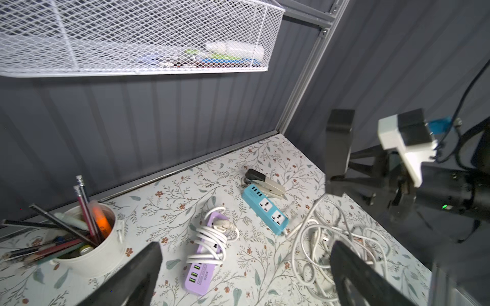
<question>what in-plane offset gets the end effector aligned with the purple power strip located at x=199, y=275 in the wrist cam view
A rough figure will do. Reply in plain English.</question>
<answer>To center the purple power strip located at x=199, y=275 on the tool axis, the gripper moves 9 centimetres to the left and 28 centimetres down.</answer>
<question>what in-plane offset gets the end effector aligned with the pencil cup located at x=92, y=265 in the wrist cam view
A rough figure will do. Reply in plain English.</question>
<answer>To center the pencil cup located at x=92, y=265 on the tool axis, the gripper moves 27 centimetres to the left and 21 centimetres down.</answer>
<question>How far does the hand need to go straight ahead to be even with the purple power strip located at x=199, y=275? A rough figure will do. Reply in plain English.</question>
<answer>Along where the gripper points, the separation between its tips and the purple power strip located at x=199, y=275 is 14 centimetres.</answer>
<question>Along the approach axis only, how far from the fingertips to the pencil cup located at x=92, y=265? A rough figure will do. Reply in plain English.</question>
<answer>Looking down the gripper's axis, the fingertips are behind the pencil cup located at x=92, y=265 by 12 centimetres.</answer>
